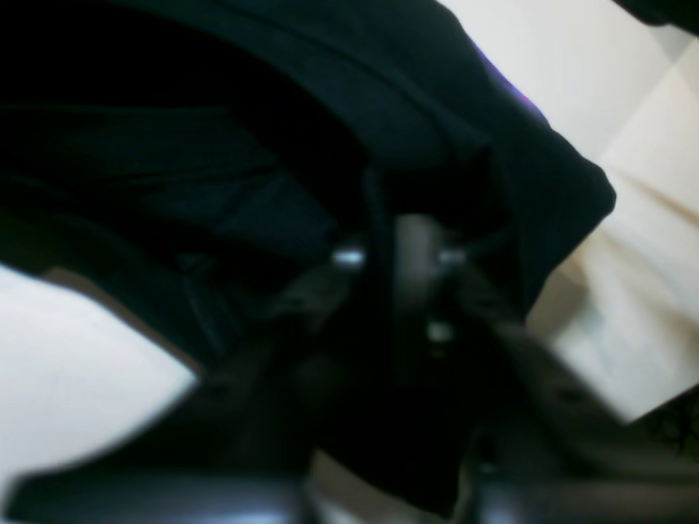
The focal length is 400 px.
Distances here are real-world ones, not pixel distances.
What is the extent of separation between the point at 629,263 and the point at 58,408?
1.132 feet

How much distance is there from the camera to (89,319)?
17.1 centimetres

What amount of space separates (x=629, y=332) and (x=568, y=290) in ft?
0.17

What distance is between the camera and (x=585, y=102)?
334 millimetres

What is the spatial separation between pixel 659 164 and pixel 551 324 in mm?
231

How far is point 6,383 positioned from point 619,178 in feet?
1.33

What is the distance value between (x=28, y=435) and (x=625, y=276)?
344 mm

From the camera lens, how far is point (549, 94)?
324mm

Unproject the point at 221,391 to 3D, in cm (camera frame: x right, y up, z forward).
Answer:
(-2.0, -2.1, 6.7)

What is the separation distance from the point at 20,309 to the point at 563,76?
1.341 feet

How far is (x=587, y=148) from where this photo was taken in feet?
1.03

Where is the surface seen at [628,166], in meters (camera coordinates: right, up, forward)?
(0.244, 0.084, 0.322)

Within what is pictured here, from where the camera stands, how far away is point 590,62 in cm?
36.0

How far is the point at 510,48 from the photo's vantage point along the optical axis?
1.087ft

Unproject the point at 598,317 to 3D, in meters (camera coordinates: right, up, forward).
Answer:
(0.166, -0.037, 0.246)

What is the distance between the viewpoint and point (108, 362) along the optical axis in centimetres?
16.8

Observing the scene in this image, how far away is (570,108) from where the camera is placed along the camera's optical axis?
1.068ft

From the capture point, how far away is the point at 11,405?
0.16 m
